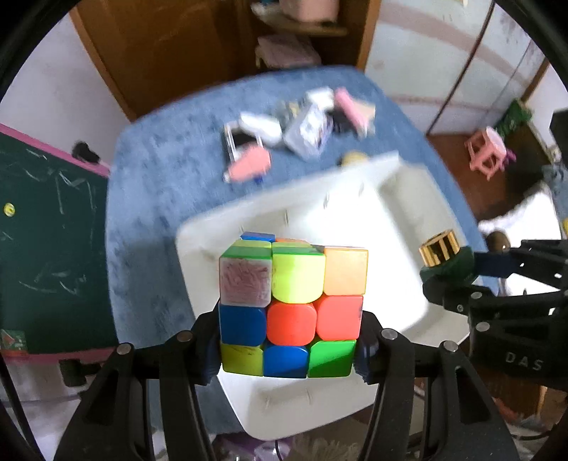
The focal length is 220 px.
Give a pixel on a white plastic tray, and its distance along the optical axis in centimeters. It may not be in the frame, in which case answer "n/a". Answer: column 401, row 220, 29.9 cm
